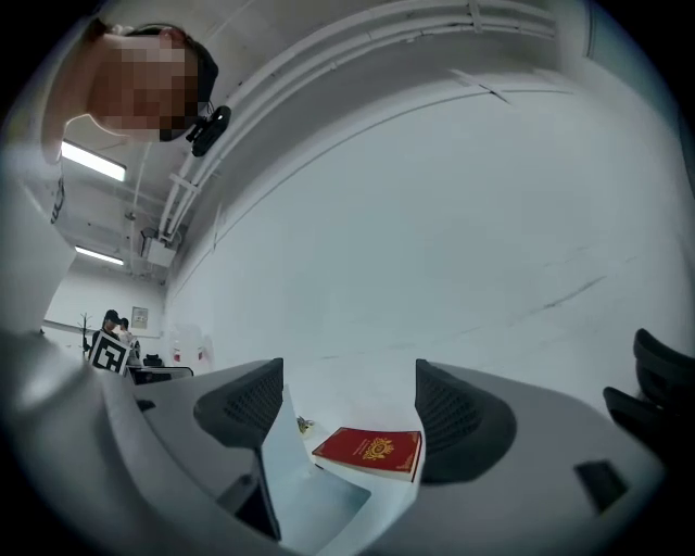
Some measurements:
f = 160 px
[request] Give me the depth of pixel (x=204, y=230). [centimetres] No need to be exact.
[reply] 161 cm
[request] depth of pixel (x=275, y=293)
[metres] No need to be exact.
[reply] 0.74 m
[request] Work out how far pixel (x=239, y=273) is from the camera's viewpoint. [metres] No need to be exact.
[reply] 0.95 m
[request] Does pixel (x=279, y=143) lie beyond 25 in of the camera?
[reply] yes
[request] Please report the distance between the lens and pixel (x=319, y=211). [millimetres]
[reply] 727 mm
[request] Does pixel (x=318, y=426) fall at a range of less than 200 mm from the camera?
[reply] no
